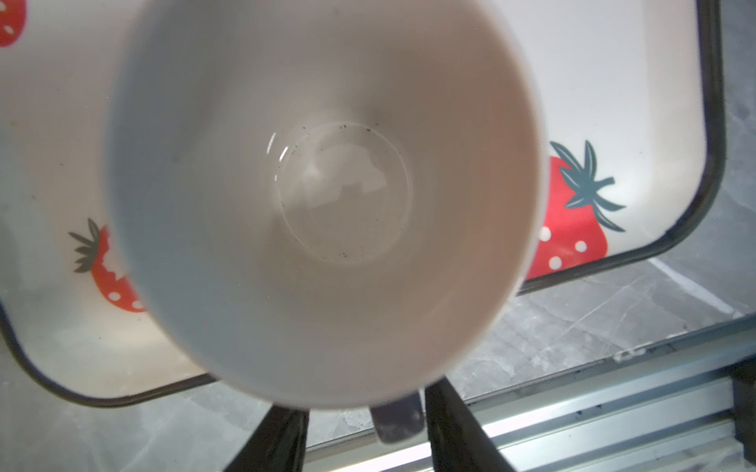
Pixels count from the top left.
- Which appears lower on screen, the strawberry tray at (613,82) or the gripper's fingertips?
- The gripper's fingertips
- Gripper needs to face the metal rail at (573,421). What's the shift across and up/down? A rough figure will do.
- Right 0.13 m and down 0.09 m
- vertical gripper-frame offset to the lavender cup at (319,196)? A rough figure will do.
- Up 0.04 m
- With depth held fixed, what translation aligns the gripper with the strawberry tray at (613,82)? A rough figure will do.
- Right 0.13 m and up 0.09 m
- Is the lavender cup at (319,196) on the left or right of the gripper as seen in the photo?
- Left
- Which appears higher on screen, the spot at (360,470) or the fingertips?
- The fingertips
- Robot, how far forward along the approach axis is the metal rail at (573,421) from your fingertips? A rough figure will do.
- 0.04 m
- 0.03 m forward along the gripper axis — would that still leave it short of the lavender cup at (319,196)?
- Yes
